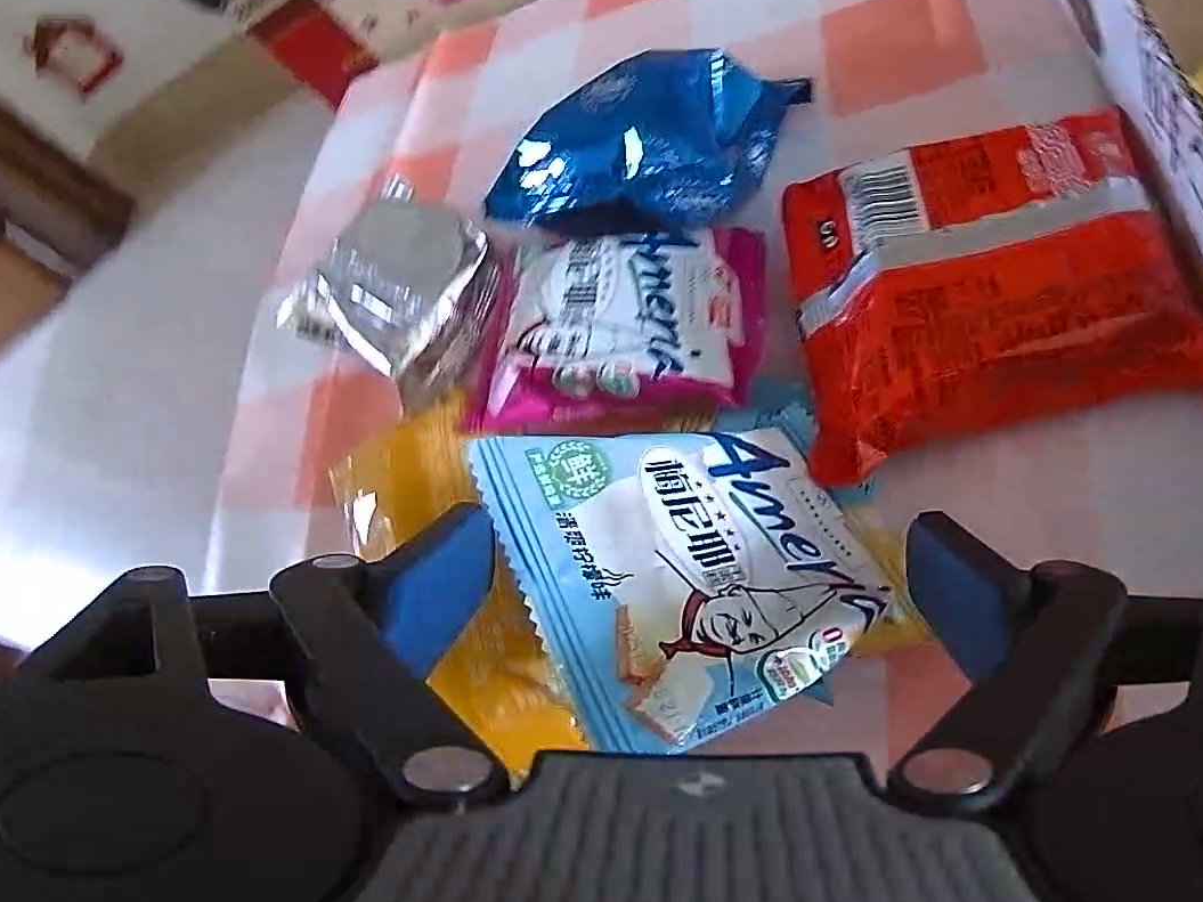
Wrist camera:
Prompt: If this photo were flipped left-to-right, would the silver pack near (392, 286) be to the left or right of the pink pack near (626, 332)?
Response: Right

Prompt: Turning the camera which way, left or right, would succeed in moving the box near (1181, 184) toward the centre of the frame?
Response: Right

Prompt: Turn this picture upside down. Is the silver pack near (392, 286) then on the right or left of the pale blue pack near (689, 573)?
Response: Right

Prompt: If you rotated the image a full 360 degrees, which side of the red pack near (986, 298) would the pink pack near (626, 332) be on, left or right?
Response: Left

